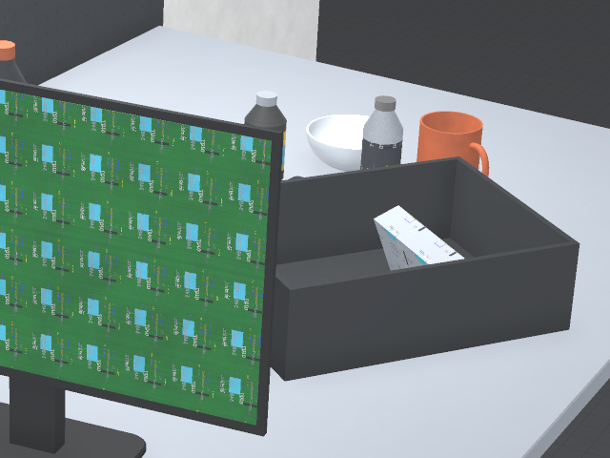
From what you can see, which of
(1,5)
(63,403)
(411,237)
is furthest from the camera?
(1,5)

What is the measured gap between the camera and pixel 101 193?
211.3 cm

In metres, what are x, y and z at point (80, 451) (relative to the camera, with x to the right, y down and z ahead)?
(-0.245, 0.243, 2.276)

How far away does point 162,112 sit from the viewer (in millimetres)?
2054

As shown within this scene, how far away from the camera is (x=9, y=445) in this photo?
2.281 meters

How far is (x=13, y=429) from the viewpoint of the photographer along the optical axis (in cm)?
227.6

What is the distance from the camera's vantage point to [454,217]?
2.854 m

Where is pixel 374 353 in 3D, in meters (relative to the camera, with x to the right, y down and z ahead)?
(0.083, 0.150, 2.515)

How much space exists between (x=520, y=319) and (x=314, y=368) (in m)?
0.287

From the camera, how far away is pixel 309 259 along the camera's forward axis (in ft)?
9.123

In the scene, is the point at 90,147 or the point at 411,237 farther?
the point at 411,237

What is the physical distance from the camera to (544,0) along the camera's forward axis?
238.69 inches

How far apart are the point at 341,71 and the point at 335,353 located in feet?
3.516

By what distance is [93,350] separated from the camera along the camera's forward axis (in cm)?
218.8

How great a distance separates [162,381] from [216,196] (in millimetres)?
226

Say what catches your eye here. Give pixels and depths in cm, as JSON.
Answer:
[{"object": "bottle", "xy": [382, 135], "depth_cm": 295.1}]

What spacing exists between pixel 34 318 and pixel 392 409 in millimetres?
461

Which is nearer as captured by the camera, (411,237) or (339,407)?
(339,407)
